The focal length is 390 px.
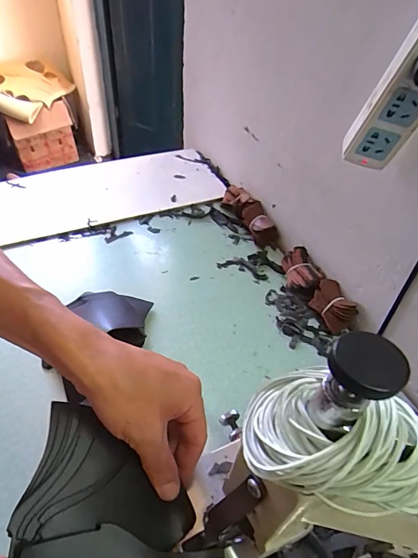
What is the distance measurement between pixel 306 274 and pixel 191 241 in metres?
0.231

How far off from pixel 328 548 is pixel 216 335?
36.7 centimetres

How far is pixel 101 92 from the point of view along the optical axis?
2530 millimetres

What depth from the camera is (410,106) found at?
0.448m

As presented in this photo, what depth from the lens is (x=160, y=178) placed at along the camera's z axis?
92.1cm

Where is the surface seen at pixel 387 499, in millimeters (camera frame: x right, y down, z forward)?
(65, 81, 141)

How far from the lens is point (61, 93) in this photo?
2416mm

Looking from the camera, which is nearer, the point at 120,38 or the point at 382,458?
the point at 382,458

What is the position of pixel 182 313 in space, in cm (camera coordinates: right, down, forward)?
(-4.6, 5.8, 63.3)

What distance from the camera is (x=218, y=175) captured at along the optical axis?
3.142 ft

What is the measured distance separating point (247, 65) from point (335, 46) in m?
0.189

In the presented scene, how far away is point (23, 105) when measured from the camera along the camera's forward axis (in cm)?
229.9

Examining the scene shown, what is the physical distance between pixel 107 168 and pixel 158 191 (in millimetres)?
135

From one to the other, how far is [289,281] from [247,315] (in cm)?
10.3

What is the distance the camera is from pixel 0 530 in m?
0.366

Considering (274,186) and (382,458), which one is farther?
(274,186)

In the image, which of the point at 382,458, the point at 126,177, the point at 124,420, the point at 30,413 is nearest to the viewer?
the point at 382,458

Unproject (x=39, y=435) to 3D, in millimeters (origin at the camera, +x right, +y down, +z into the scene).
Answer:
(-214, 197, 450)

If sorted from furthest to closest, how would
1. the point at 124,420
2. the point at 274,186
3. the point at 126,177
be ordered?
the point at 126,177 → the point at 274,186 → the point at 124,420

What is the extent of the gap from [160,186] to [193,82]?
0.314m

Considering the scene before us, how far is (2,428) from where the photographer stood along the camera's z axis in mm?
449

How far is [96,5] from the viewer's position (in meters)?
2.203

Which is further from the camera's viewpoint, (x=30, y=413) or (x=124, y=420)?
(x=30, y=413)
